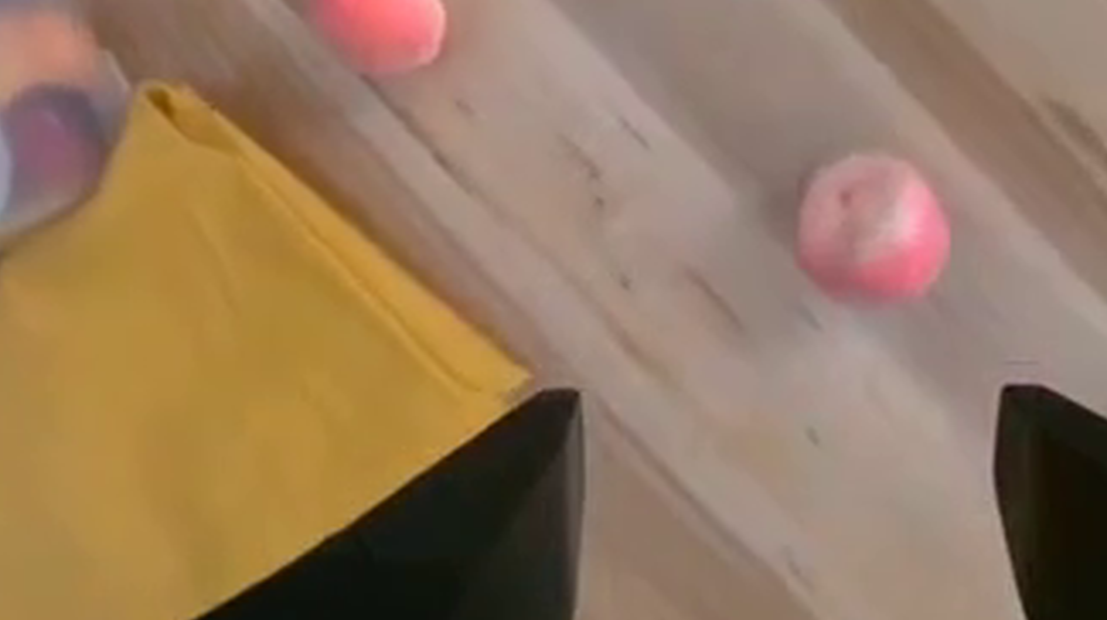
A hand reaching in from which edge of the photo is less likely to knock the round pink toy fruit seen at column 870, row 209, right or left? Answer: Left.
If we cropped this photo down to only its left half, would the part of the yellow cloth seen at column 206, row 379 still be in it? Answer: Yes.
